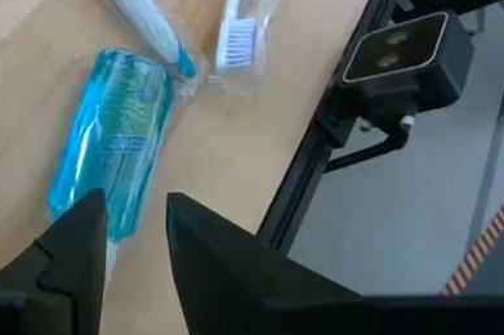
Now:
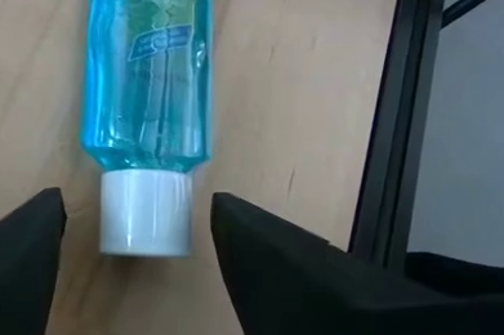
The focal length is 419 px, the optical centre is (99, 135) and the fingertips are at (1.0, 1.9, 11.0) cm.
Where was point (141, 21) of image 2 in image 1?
[114, 125]
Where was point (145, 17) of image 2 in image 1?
[117, 123]
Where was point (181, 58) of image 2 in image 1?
[133, 160]
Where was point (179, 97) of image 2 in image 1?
[125, 188]
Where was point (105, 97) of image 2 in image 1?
[75, 171]
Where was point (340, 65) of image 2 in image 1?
[247, 182]
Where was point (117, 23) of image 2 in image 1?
[97, 122]
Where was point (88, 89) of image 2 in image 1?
[63, 162]
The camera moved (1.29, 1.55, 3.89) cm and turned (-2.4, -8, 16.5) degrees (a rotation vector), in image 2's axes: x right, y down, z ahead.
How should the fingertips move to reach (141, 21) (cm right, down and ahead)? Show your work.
In image 1: (114, 125)
Lens distortion: small
Corrected for the turn = (114, 125) rotated by (2.4, 8, -16.5) degrees = (166, 95)
Shift in y = 95 - 21 = 74 px
Pixels from centre = 95 - 135 = -40 px
Depth = (focal length * move down - pixels from centre * move ahead) / shift = (419 * 1.55 - (-40) * 3.89) / 74 = (649.45 - (-155.6)) / 74 = 805.05 / 74 = 10.9 cm
Right of the camera = (x - centre x) * depth / focal length = (141 - 99) * 10.9 / 419 = 1.1 cm
Down from the camera = (y - centre y) * depth / focal length = (21 - 135) * 10.9 / 419 = -3.0 cm
Offset = (right, down, depth) - fingertips = (1.1, -3.0, 10.9) - (1.0, 1.9, 11.0) = (0.1, -4.9, -0.1) cm
Between the fingers? no
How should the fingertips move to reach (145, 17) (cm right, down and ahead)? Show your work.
In image 1: (117, 123)
Lens distortion: small
Corrected for the turn = (117, 123) rotated by (2.4, 8, -16.5) degrees = (169, 92)
Shift in y = 92 - 17 = 75 px
Pixels from centre = 92 - 135 = -43 px
Depth = (focal length * move down - pixels from centre * move ahead) / shift = (419 * 1.55 - (-43) * 3.89) / 75 = (649.45 - (-167.27)) / 75 = 816.72 / 75 = 10.9 cm
Right of the camera = (x - centre x) * depth / focal length = (145 - 99) * 10.9 / 419 = 1.2 cm
Down from the camera = (y - centre y) * depth / focal length = (17 - 135) * 10.9 / 419 = -3.1 cm
Offset = (right, down, depth) - fingertips = (1.2, -3.1, 10.9) - (1.0, 1.9, 11.0) = (0.2, -5.0, -0.1) cm
Between the fingers? no
